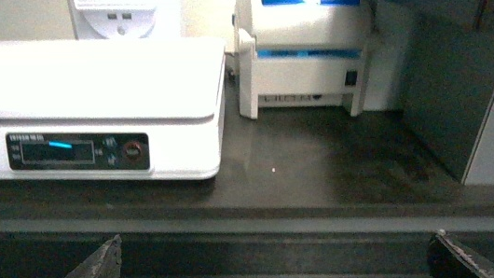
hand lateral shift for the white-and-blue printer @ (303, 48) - Right by 7.1 centimeters.
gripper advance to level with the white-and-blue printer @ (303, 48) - 41.5 centimeters.
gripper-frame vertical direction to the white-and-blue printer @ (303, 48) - Down.
